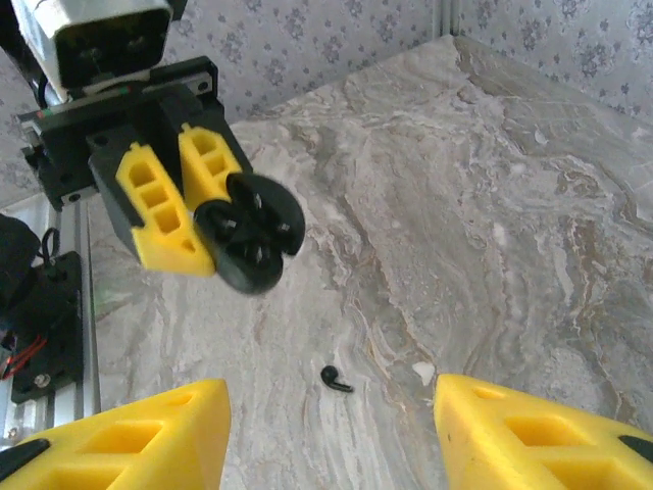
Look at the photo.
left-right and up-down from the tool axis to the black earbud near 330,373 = right 0.2 cm and down 18.9 cm
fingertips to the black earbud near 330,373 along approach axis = 21.1 cm
